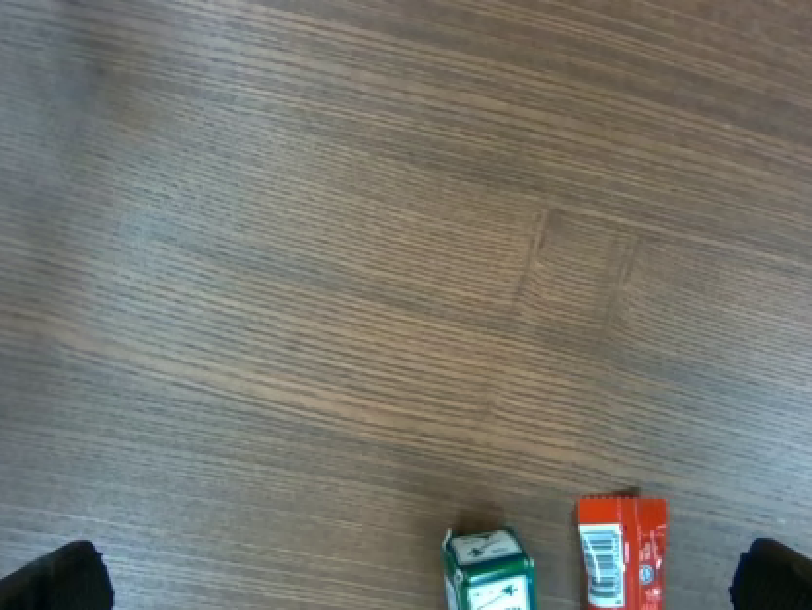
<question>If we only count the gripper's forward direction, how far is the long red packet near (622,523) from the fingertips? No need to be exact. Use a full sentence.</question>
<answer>In the gripper's forward direction, the gap from the tips to the long red packet measures 12 centimeters.</answer>
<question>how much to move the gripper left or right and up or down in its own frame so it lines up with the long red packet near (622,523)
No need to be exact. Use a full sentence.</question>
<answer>In the end effector's frame, pointing the fingers straight at the long red packet near (622,523) calls for a shift of 8 centimeters right and 10 centimeters down.</answer>
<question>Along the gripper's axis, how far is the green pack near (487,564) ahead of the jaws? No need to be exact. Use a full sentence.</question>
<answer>Along the gripper's pointing direction, the green pack lies ahead of the fingertips by 10 centimeters.</answer>
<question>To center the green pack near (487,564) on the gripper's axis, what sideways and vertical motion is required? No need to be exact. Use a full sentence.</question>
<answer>The sideways and vertical offset from the gripper's axis to the green pack near (487,564) is 2 centimeters right and 9 centimeters down.</answer>
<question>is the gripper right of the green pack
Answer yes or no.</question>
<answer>no</answer>
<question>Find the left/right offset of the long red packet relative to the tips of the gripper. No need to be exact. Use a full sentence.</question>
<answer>The horizontal offset in the image from the tool tip to the long red packet is 8 centimeters right.</answer>
